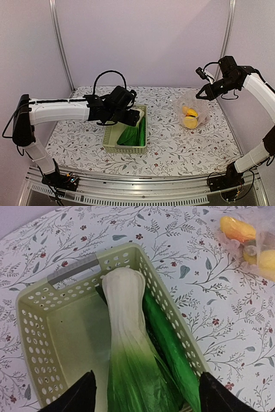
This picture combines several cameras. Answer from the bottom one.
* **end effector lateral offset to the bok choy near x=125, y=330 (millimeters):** 27 left
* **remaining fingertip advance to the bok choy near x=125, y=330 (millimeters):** 92
